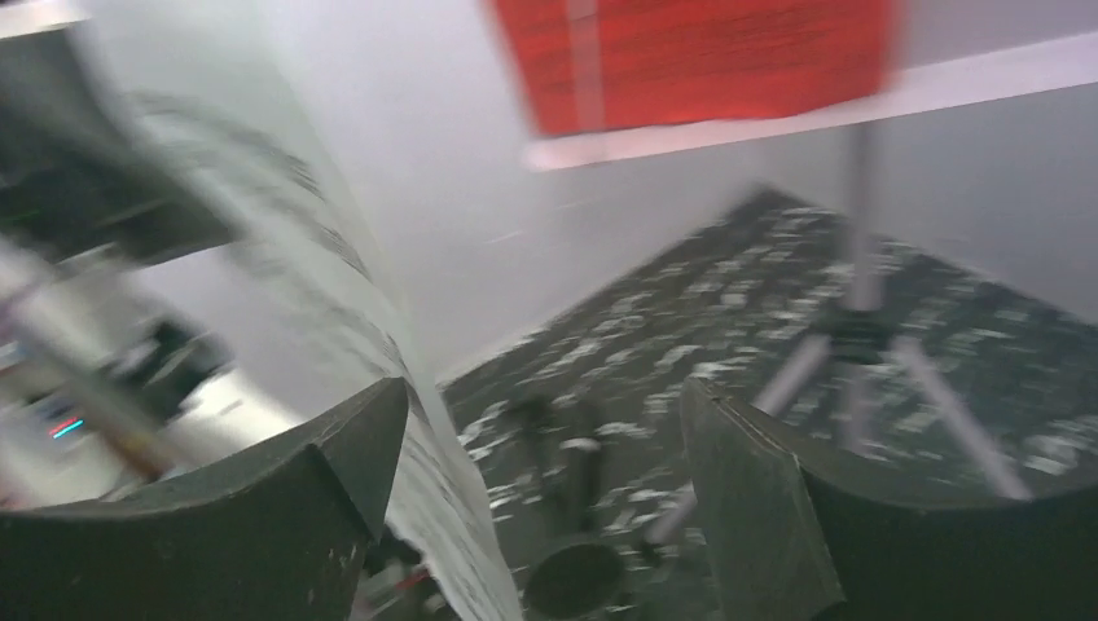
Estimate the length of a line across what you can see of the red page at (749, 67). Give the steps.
Physical size ≈ 19.9 cm
Edge pixels: (518, 67), (885, 67)
Apparent size = 885 − 518 = 367 px
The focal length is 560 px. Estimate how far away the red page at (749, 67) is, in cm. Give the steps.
Distance from the camera = focal length × physical size ÷ apparent size = 560 × 19.9 ÷ 367 = 30.4 cm
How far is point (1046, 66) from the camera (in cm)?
22.5
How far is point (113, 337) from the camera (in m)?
0.49
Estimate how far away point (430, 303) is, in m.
0.88
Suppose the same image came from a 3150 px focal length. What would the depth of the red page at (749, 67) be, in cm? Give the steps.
Distance from the camera = focal length × physical size ÷ apparent size = 3150 × 19.9 ÷ 367 = 170.8 cm
